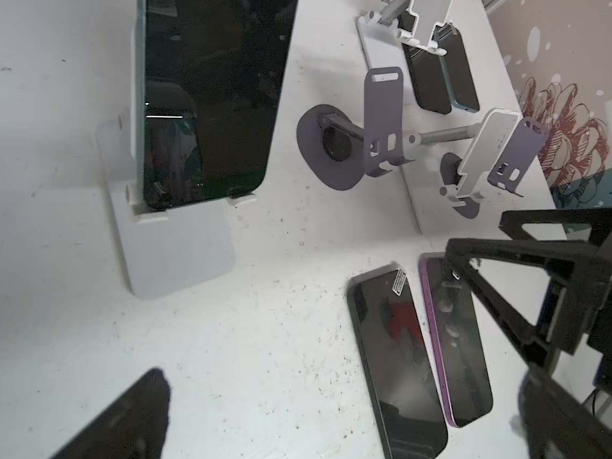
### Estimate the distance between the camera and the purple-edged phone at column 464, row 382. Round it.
About 14 inches.

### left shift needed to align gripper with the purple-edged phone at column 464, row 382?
No.

